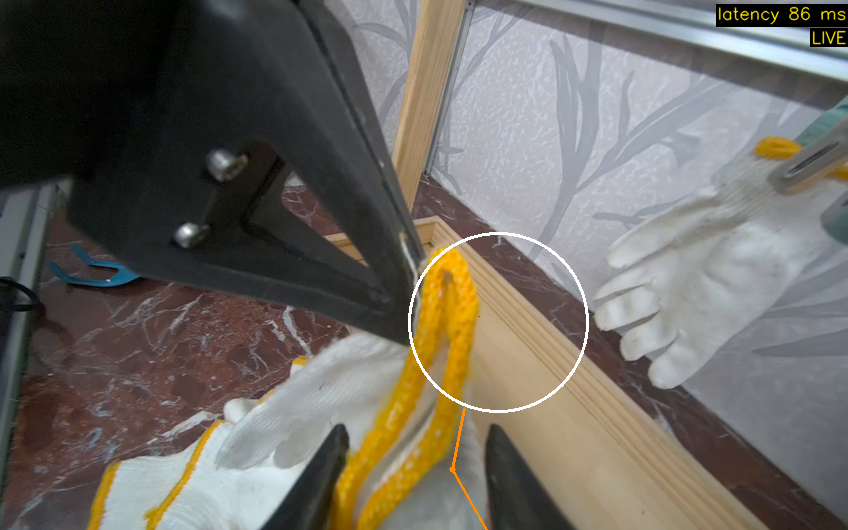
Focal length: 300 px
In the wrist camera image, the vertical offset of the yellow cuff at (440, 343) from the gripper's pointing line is 39 millimeters up.
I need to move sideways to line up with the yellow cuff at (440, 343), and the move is 6 millimeters to the right.
